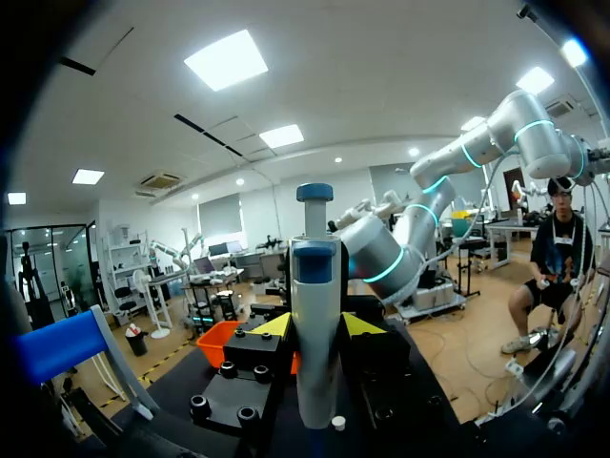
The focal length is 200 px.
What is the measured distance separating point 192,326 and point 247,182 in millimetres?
3583

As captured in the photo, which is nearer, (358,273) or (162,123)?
(358,273)

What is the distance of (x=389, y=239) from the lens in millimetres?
354

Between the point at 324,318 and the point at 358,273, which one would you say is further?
the point at 358,273

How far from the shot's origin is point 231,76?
126.2 centimetres

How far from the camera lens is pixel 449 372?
3.068 feet

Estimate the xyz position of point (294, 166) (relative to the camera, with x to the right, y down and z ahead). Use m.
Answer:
(-0.441, -1.621, 4.331)

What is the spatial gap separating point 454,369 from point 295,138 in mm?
3489

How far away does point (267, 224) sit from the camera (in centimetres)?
538.9

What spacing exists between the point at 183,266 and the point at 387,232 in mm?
2840

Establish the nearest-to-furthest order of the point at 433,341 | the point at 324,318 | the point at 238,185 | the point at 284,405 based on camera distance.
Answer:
1. the point at 324,318
2. the point at 284,405
3. the point at 433,341
4. the point at 238,185

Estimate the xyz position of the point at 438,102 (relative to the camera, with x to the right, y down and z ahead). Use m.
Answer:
(1.792, -1.966, 2.011)

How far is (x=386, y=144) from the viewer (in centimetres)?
355.7

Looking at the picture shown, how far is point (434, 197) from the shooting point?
47.5 cm

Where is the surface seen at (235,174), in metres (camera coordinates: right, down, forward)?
(-1.643, -1.350, 3.854)

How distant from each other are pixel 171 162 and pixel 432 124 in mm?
4569

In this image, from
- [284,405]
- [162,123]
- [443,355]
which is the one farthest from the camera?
[162,123]

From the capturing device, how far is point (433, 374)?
300mm

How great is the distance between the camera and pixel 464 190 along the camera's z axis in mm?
4783

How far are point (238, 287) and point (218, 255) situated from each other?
1.541 m

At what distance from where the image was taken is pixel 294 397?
12.80 inches

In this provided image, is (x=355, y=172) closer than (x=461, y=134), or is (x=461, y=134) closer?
(x=461, y=134)

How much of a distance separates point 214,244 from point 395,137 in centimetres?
546.6
